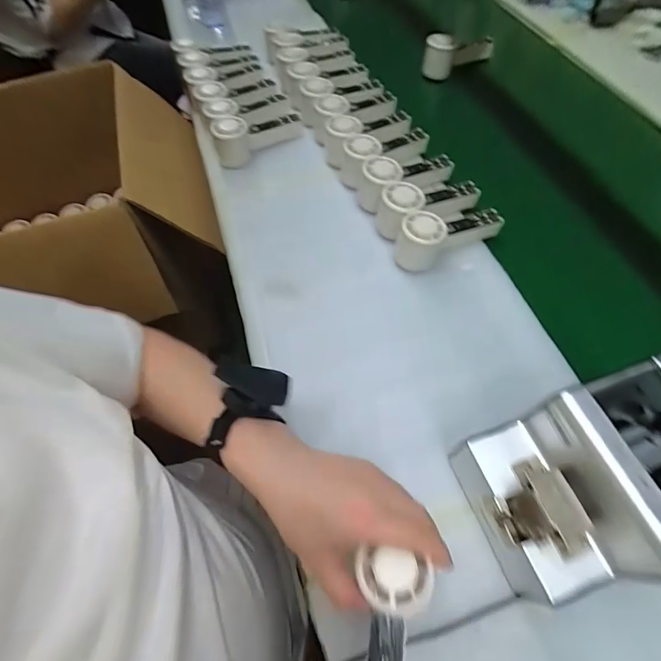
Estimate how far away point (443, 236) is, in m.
0.486
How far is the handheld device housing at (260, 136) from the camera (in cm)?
64.5
